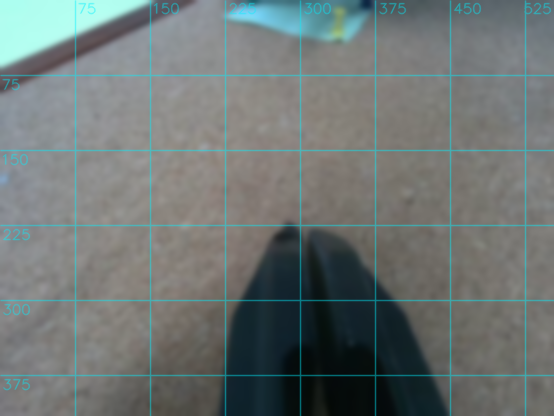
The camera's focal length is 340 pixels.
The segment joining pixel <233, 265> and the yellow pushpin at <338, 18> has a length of 15.1cm.
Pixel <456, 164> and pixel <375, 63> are 7.0cm apart.
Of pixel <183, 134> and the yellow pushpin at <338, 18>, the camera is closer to pixel <183, 134>.
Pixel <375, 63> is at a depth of 16.5cm.
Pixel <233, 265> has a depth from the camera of 10.7cm.
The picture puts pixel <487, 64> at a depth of 15.9cm.
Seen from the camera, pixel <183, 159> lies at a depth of 13.4cm.
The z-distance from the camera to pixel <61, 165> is 13.7cm.
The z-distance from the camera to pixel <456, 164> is 12.5cm.
